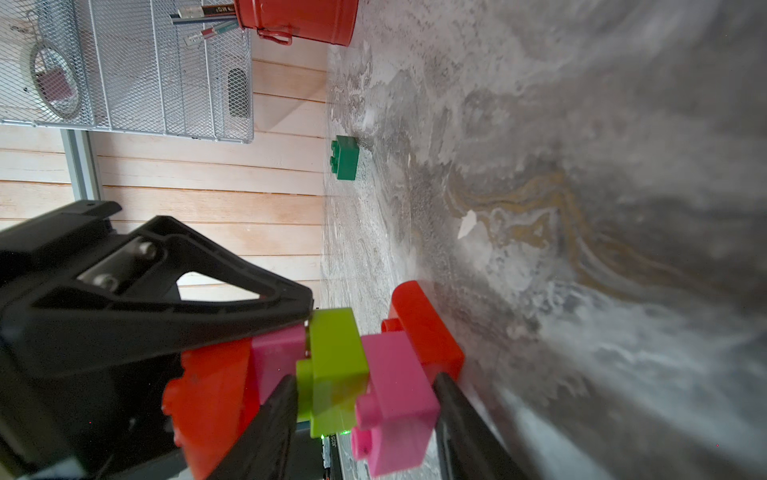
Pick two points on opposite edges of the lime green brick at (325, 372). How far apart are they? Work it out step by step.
Actual span ≈ 2.4 cm
Edge pixels: (297, 374), (368, 371)
Apparent span = √((368 - 297)² + (374 - 371)²) = 71 px
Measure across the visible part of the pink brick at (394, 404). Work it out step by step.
Actual span ≈ 2.6 cm
Edge pixels: (356, 400), (439, 409)
Apparent span = √((439 - 356)² + (409 - 400)²) = 83 px
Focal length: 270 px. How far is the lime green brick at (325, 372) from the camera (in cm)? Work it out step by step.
Distance from the camera = focal length × actual span / apparent span = 270 × 2.4 / 71 = 9.1 cm
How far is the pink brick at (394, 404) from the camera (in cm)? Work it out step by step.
Distance from the camera = focal length × actual span / apparent span = 270 × 2.6 / 83 = 8.5 cm
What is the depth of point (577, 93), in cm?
6.2
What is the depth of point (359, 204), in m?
0.262
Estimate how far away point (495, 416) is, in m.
0.088
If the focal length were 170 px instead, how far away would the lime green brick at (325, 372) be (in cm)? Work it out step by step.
Distance from the camera = focal length × actual span / apparent span = 170 × 2.4 / 71 = 5.7 cm
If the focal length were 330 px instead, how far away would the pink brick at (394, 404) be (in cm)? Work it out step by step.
Distance from the camera = focal length × actual span / apparent span = 330 × 2.6 / 83 = 10.3 cm
